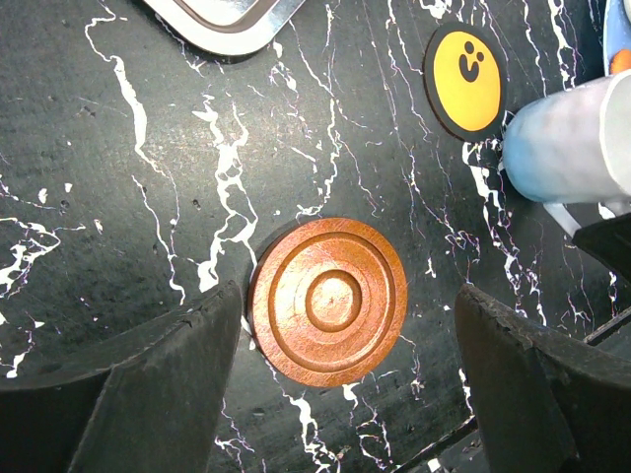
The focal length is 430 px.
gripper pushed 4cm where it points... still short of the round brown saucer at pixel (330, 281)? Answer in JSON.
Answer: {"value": true}
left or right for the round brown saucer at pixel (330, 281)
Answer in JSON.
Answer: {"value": "left"}
